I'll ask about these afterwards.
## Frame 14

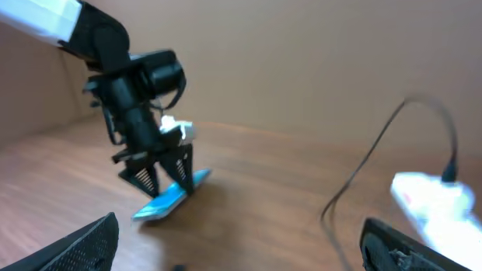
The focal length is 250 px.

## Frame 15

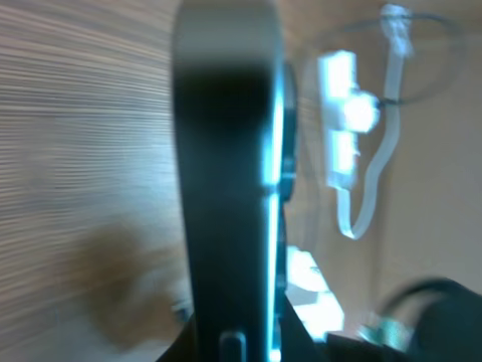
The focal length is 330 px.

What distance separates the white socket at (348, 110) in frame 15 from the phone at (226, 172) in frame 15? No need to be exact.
Best guess: 43 centimeters.

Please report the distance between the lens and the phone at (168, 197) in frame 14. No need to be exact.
I'd say 38 centimeters.

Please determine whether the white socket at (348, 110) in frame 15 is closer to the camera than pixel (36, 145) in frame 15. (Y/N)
N.

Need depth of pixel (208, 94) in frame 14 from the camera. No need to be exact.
Pixel (208, 94) in frame 14 sits about 75 centimeters away.

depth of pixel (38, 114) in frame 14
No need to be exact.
Around 82 centimeters.

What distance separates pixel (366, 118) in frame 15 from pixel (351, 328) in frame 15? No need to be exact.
About 52 centimeters, straight-line.

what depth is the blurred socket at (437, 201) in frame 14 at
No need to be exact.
Looks like 30 centimeters.

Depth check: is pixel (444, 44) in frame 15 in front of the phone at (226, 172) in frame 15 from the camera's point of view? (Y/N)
N.

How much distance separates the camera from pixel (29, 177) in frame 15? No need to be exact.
16 centimeters or so.

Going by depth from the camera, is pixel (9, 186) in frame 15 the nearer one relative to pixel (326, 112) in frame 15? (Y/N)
Y.

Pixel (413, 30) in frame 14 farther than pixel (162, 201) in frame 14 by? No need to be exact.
The gap is 8 centimeters.

